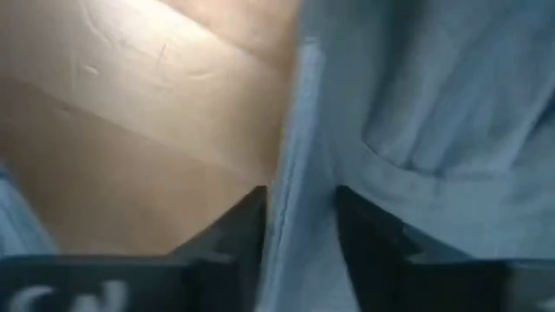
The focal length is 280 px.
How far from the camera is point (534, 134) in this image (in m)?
0.124

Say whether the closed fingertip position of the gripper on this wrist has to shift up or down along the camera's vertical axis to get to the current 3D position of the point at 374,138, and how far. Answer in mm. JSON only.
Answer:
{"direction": "up", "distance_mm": 25}

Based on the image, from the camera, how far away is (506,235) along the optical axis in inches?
5.39

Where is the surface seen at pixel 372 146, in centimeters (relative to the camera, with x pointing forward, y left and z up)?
(11.6, -3.9, 0.3)

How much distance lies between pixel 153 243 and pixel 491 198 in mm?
153

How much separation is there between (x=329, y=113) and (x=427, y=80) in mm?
41

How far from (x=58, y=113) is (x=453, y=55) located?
152 millimetres

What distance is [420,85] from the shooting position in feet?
0.364

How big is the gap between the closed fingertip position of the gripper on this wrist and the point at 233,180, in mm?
30

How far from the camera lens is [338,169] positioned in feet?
0.374

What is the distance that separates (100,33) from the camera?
0.317 ft

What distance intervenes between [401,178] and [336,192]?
0.035 meters

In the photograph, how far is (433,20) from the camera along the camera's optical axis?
0.107 meters

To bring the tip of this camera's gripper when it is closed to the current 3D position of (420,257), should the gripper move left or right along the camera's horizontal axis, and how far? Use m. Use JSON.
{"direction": "right", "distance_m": 0.019}

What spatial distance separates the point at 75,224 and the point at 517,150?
0.188m

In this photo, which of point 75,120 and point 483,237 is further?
point 483,237

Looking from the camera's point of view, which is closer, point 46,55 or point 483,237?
point 46,55

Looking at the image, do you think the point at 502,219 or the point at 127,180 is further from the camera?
the point at 502,219

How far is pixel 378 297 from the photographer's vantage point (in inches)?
2.90

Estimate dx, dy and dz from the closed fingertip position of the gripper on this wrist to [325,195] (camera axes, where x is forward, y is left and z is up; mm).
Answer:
(4, -9, 2)

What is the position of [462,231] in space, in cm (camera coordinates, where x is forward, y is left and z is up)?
(13.3, -8.9, -3.7)

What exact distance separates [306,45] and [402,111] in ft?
0.152

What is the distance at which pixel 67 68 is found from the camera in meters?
0.097

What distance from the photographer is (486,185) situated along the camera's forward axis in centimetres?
12.8

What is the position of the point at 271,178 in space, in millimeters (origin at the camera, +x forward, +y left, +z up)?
(120, 2, -10)
